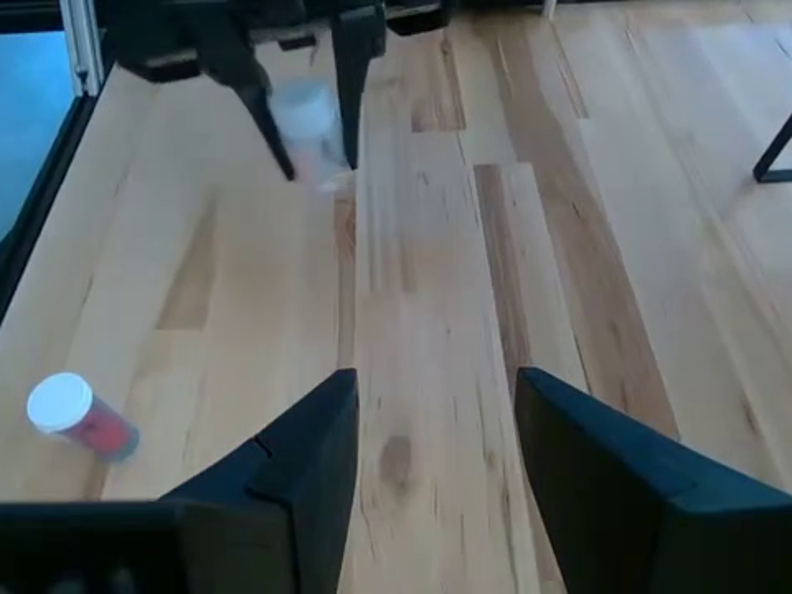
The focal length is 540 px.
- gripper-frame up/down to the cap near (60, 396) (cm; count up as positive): -7.2
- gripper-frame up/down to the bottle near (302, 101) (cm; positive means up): 5.4
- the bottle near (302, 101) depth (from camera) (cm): 28.5
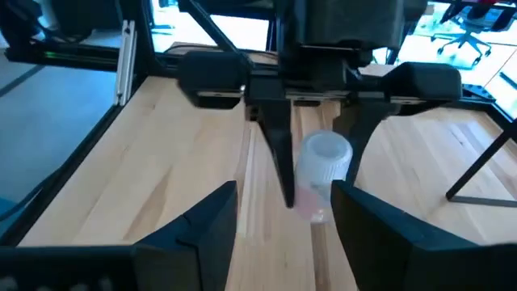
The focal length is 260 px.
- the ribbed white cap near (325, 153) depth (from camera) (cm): 17.2
